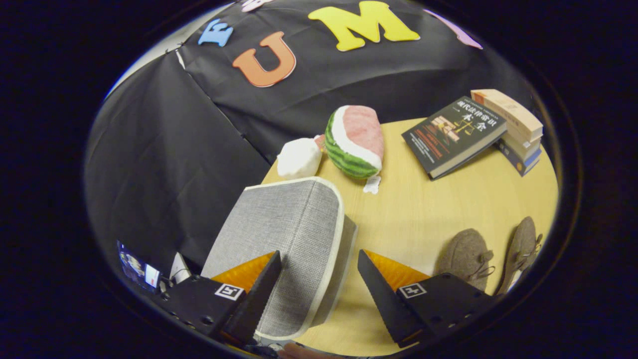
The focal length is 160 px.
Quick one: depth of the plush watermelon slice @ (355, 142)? 33.8 centimeters.
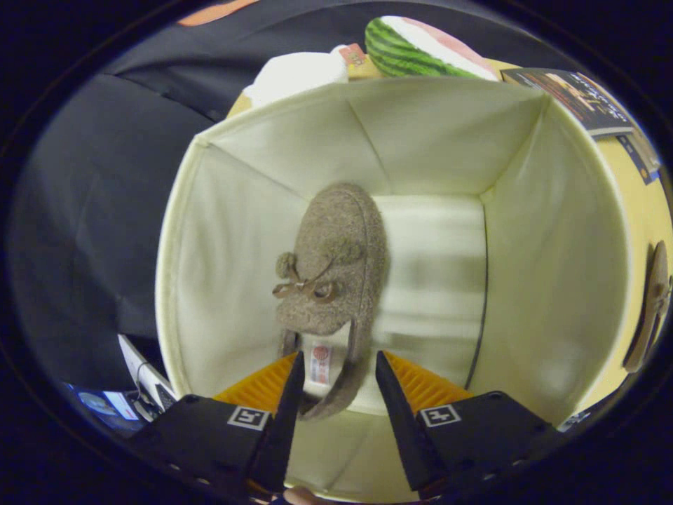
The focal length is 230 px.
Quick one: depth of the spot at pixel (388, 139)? 11.6 centimeters.
